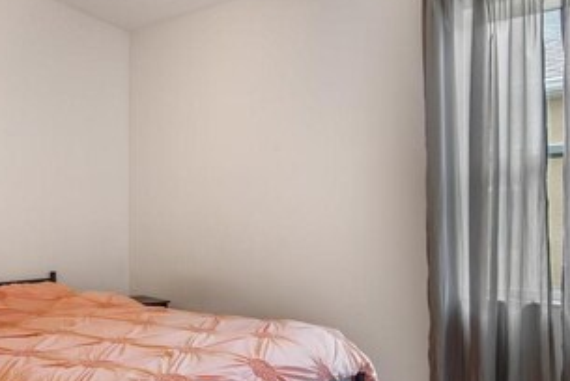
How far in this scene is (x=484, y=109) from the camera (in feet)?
9.45

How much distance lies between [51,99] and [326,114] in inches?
74.1

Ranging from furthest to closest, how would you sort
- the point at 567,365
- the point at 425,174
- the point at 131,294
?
the point at 131,294 > the point at 425,174 > the point at 567,365

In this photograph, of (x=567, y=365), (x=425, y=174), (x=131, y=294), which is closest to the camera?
(x=567, y=365)

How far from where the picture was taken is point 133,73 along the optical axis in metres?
4.18

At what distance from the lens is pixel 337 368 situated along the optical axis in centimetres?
212

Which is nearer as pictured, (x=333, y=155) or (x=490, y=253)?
(x=490, y=253)

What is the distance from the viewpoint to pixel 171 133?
3.94m

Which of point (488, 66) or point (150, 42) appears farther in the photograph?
point (150, 42)

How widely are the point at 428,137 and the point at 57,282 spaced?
243cm

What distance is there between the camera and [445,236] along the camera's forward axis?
9.47 ft

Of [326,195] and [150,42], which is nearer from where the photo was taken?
[326,195]

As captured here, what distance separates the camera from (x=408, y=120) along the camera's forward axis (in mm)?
3180

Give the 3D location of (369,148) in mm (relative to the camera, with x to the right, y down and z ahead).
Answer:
(461, -233, 3260)

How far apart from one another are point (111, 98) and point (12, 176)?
1.14 meters

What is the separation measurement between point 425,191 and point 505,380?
1.04 metres

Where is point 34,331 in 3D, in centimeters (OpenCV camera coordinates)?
(-110, 62, 208)

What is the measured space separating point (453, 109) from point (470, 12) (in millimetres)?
499

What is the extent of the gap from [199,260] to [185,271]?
151 mm

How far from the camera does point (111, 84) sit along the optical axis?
13.2 ft

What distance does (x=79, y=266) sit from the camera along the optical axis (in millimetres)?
3610

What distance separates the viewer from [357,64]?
10.9 ft

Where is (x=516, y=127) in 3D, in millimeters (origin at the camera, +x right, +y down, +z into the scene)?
(1076, -283, 2812)
